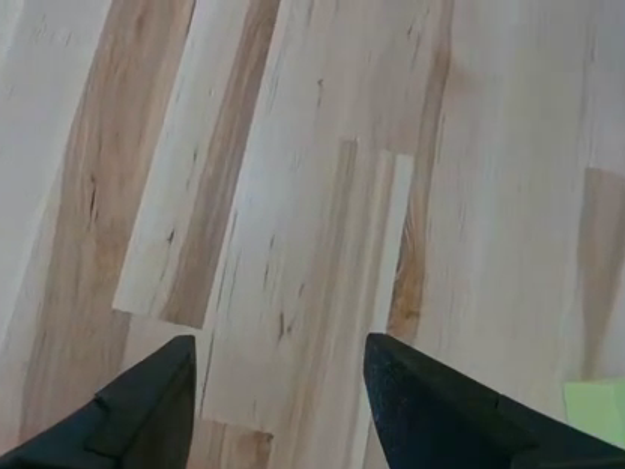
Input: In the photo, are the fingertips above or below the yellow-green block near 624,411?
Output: In the photo, the fingertips are above the yellow-green block near 624,411.
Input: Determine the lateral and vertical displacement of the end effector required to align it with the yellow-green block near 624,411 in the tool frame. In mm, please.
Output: Go 155 mm right and 71 mm down.
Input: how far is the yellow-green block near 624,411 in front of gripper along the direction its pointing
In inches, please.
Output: About 3.2 in.
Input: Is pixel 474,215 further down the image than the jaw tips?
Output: No.
